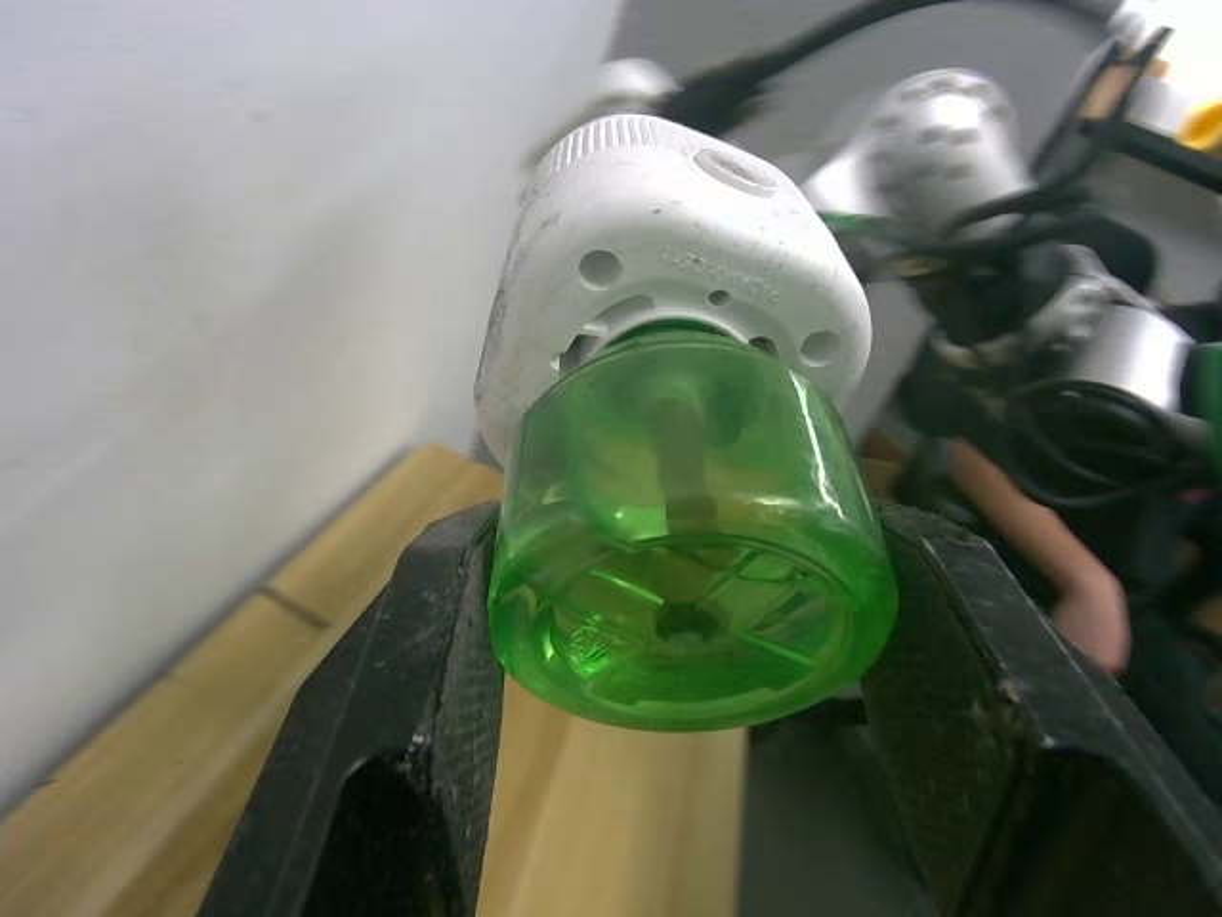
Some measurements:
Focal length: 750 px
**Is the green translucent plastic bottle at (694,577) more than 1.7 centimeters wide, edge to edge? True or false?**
true

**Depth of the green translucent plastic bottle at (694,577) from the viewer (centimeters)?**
7.6

